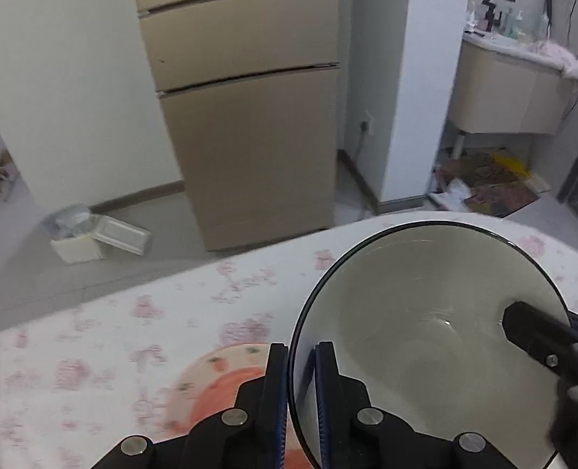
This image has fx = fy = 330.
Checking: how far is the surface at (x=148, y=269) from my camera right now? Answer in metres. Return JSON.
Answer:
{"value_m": 1.30}
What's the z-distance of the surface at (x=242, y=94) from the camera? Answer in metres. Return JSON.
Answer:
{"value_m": 0.87}
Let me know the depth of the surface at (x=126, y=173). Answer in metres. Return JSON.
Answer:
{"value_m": 1.51}
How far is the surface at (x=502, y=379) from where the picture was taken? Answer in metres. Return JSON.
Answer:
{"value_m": 0.12}
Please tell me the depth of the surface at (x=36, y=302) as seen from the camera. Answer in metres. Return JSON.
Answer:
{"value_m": 1.20}
